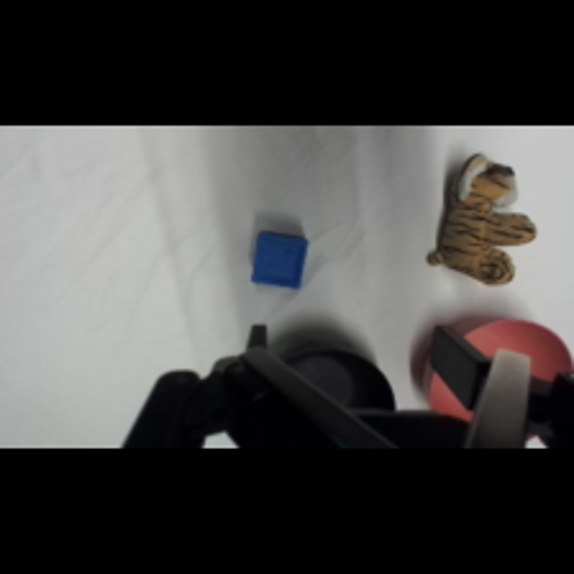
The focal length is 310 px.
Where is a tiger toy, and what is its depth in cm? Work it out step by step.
Pixel: (470, 234)
Edge pixels: (471, 276), (509, 167)
Span in the image = sqrt((509 - 471)^2 + (276 - 167)^2) = 115 px
Real span ≈ 12.2 cm
Depth = focal length * real span / span in the image = 310 * 12.2 / 115 = 32.9 cm
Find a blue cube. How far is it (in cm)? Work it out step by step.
Pixel: (280, 260)
Edge pixels: (254, 256), (303, 263)
Span in the image = sqrt((303 - 254)^2 + (263 - 256)^2) = 49 px
Real span ≈ 5.5 cm
Depth = focal length * real span / span in the image = 310 * 5.5 / 49 = 34.8 cm
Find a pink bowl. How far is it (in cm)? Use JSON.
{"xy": [549, 354], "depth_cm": 38.6}
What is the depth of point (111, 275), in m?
0.390
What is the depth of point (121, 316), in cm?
40.3
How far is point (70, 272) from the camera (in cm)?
38.8
